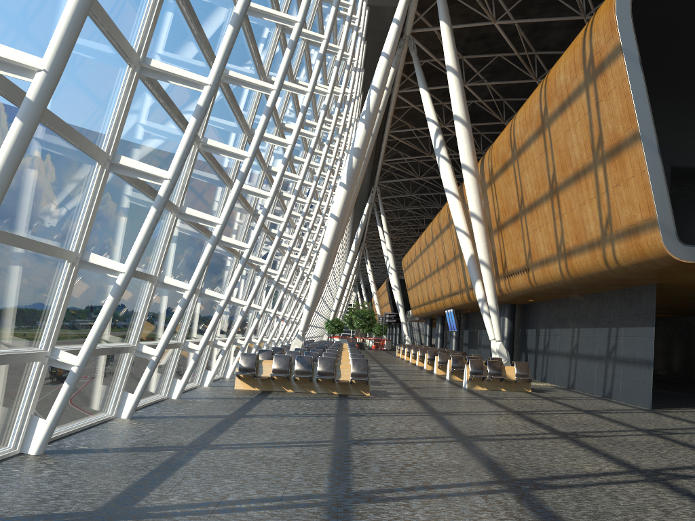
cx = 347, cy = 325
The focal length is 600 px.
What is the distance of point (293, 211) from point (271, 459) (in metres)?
14.3

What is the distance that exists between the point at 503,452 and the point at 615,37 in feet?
26.4

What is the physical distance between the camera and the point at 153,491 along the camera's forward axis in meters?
5.29

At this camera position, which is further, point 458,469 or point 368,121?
point 368,121

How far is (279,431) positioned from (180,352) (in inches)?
160

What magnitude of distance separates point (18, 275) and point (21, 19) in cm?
222

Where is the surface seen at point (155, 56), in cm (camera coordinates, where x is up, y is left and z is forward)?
(317, 226, 705)

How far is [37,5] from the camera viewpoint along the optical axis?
186 inches

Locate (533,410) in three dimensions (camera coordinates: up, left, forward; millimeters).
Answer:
(-1841, -4035, 13007)

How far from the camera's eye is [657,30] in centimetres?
1271

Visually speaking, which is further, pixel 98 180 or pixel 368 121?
pixel 368 121

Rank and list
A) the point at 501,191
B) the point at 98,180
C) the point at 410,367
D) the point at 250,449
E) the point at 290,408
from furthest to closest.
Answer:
1. the point at 410,367
2. the point at 501,191
3. the point at 290,408
4. the point at 250,449
5. the point at 98,180

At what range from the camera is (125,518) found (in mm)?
4526

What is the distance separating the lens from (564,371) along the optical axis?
66.1ft

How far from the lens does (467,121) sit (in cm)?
2054

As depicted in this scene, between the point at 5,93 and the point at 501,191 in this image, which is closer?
the point at 5,93

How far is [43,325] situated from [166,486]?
7.65 feet

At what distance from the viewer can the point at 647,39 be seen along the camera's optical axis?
13.1m

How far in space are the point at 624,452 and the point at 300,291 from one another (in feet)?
60.1

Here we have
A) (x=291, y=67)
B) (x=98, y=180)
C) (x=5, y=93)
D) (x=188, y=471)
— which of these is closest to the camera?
(x=5, y=93)

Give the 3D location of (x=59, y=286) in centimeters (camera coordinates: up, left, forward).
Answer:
(42, 311, 645)

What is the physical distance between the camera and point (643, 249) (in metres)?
11.5

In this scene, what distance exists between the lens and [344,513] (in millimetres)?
4934
